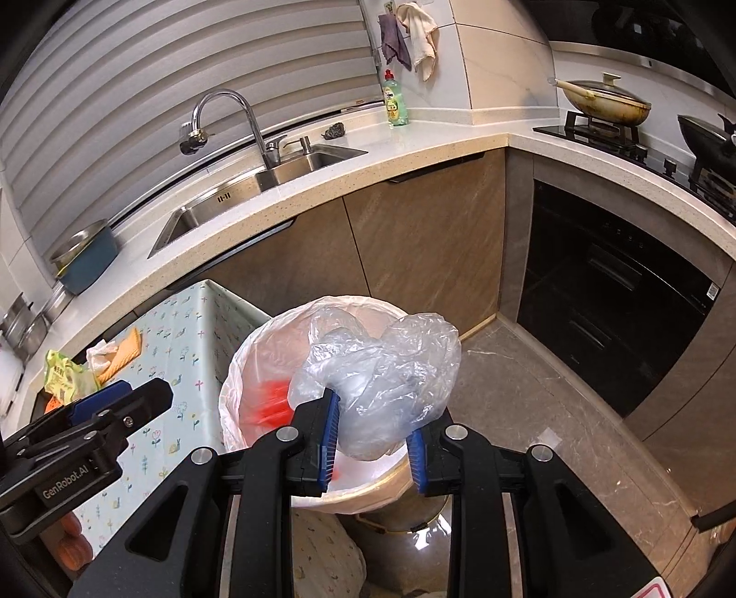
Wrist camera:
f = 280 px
Operator: How much more depth does the spot at pixel [297, 87] have than the spot at pixel [430, 477]? Measure in cm. Digits only.
Robot: 74.3
Operator: Taking the spot at pixel [455, 129] as the reference, how far behind it is the spot at pixel [549, 413] in depth? Measure in cm. Digits only.
Robot: 11.8
Operator: am i right that the spot at pixel [521, 287] is further from camera than the spot at pixel [485, 94]
Robot: yes
Operator: please estimate depth for the spot at pixel [215, 188]
Measure in cm. Digits only.
Robot: 82.1
